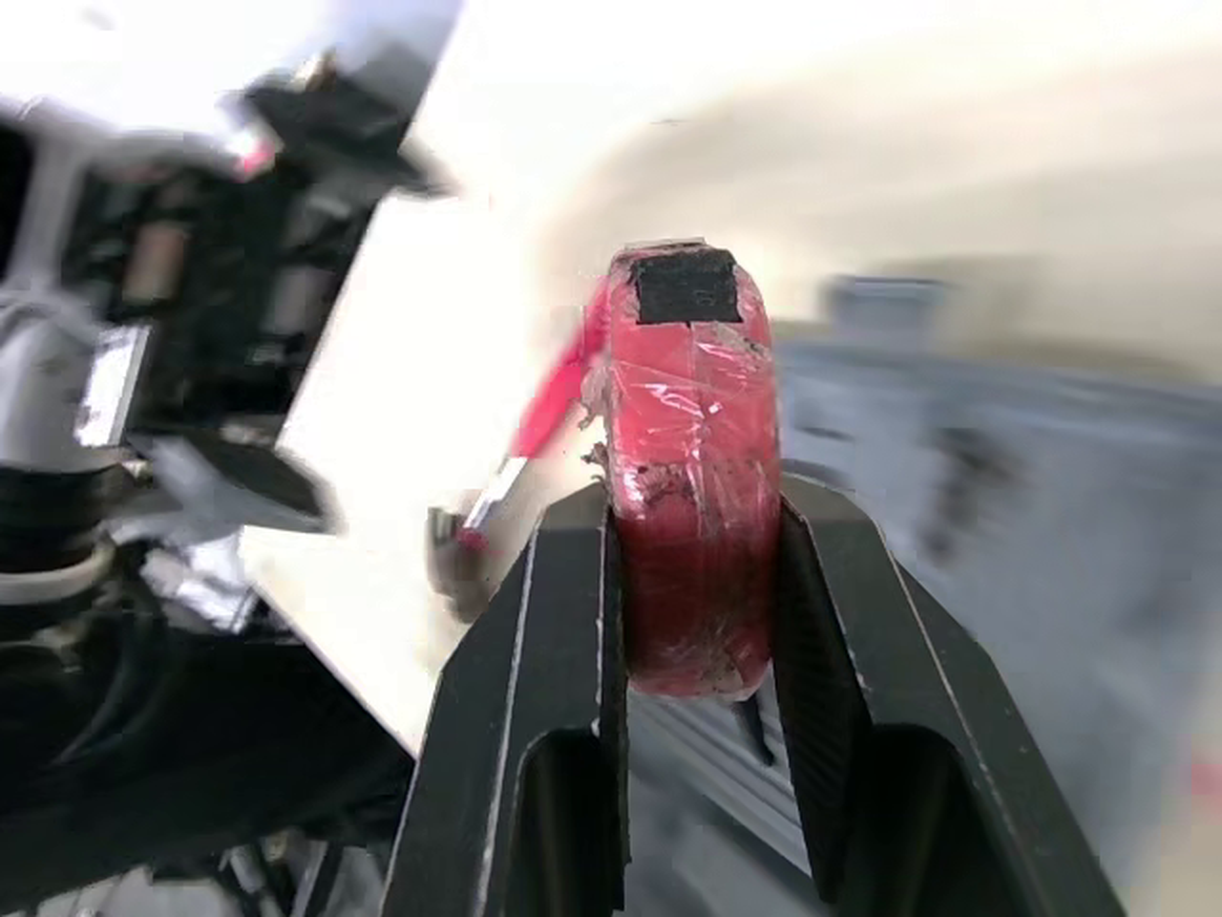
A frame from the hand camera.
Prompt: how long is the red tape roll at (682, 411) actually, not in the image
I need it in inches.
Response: I'd put the red tape roll at (682, 411) at 2.1 in.

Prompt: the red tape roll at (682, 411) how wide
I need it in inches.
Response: 0.7 in

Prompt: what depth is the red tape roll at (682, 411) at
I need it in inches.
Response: It's roughly 3.1 in from the lens.

